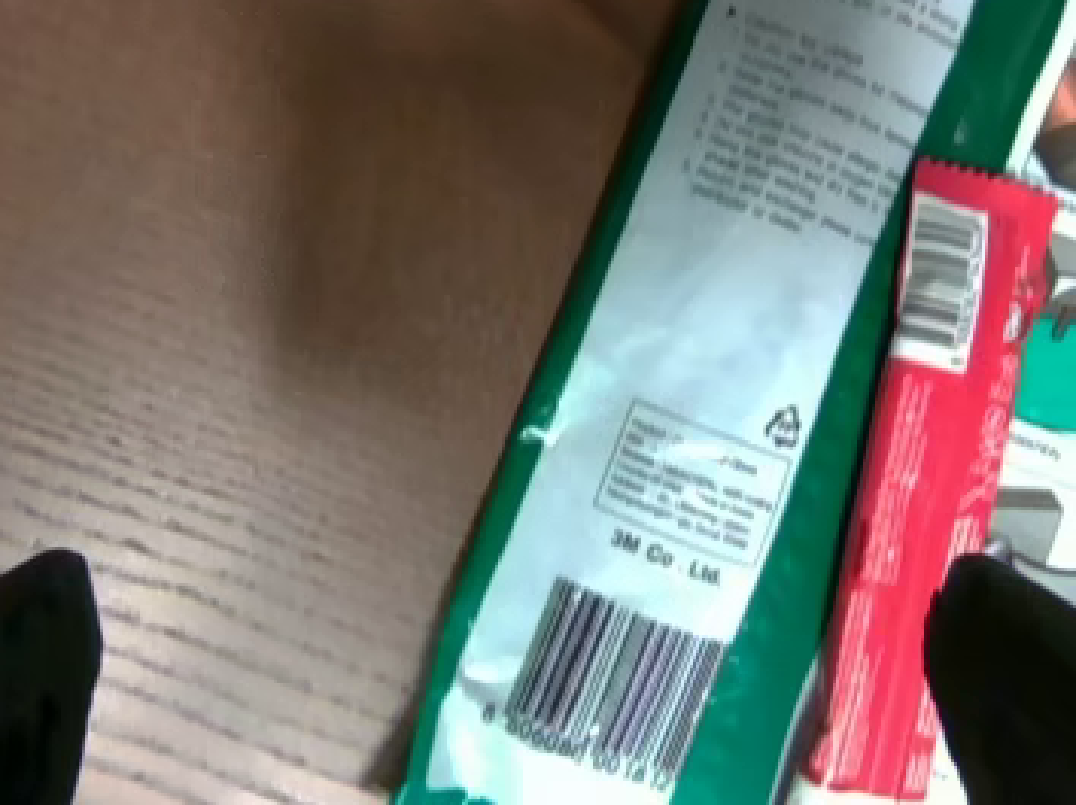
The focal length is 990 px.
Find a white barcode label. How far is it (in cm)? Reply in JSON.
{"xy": [946, 226], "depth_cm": 19.5}
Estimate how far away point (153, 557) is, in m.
0.192
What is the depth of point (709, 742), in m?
0.191
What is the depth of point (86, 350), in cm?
19.0
